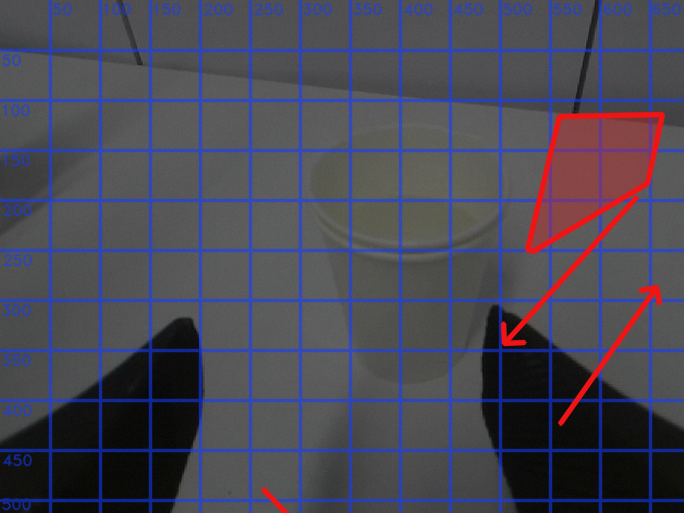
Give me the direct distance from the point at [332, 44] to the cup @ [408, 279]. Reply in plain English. 31.7 cm or so.
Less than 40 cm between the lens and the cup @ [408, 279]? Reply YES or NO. YES
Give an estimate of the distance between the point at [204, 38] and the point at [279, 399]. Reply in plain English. roughly 37.0 cm
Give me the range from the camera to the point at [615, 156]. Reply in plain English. Its depth is about 34.5 cm.
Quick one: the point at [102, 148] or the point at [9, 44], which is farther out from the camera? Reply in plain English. I think the point at [9, 44].
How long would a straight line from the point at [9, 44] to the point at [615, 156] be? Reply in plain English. It comes to 60.6 cm.
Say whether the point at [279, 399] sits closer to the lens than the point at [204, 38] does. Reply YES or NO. YES
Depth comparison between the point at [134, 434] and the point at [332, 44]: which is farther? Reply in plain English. Farther: the point at [332, 44]
